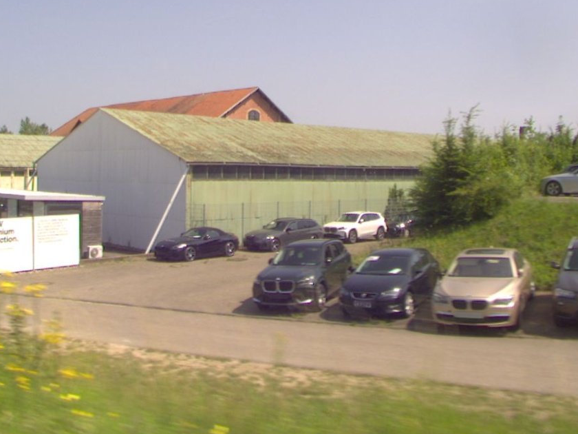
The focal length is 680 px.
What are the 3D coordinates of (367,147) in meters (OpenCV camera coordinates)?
(5.51, -4.84, 48.85)

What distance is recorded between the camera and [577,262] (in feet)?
55.8

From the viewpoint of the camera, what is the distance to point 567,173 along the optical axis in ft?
97.7

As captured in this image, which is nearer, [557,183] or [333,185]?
[557,183]

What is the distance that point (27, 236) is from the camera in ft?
85.0

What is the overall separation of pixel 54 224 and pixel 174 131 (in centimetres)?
1272

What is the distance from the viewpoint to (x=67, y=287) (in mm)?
22090

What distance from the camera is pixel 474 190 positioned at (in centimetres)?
2409

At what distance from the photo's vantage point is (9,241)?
2535cm

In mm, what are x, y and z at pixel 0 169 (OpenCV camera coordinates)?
(-28259, -4376, 63871)

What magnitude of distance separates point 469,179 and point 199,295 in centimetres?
1064

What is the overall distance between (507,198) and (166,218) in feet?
58.3

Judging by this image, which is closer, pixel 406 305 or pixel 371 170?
pixel 406 305

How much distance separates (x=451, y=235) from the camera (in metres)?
23.8

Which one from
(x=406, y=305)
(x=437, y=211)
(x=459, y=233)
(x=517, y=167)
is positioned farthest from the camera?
(x=517, y=167)

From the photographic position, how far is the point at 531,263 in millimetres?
20383

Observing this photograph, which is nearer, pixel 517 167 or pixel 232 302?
pixel 232 302

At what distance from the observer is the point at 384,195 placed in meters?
45.3

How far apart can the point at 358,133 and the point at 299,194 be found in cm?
1489

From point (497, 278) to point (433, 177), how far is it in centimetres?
1002

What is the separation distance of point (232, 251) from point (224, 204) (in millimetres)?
4597

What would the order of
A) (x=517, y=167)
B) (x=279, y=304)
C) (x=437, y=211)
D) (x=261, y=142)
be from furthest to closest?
(x=261, y=142) → (x=517, y=167) → (x=437, y=211) → (x=279, y=304)

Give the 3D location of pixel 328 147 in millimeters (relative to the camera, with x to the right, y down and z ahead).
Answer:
(2580, -4519, 45407)
